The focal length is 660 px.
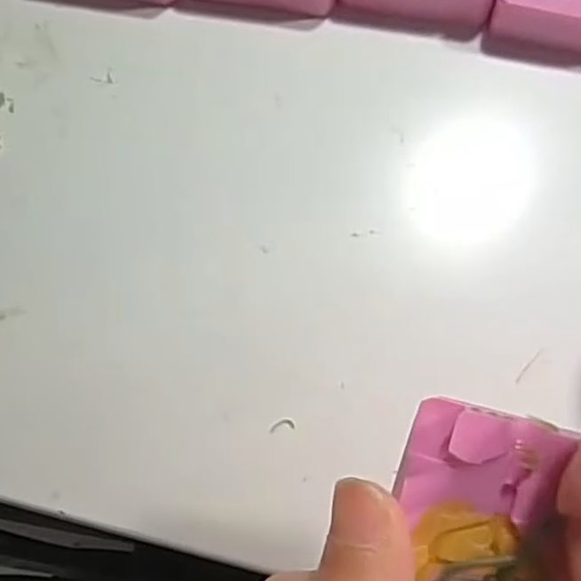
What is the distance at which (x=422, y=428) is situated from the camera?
5.25 inches

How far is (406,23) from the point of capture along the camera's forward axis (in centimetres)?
24.0

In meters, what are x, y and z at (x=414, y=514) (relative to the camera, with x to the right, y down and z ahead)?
(0.025, 0.046, 0.128)

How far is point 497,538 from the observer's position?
5.11 inches

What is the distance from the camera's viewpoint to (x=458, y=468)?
12.8cm

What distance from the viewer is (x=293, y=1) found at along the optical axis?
0.237 m

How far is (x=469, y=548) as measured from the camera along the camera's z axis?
0.423 ft

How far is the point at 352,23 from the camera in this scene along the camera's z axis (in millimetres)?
244

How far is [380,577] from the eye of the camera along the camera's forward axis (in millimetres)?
120

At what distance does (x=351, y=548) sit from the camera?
124 mm
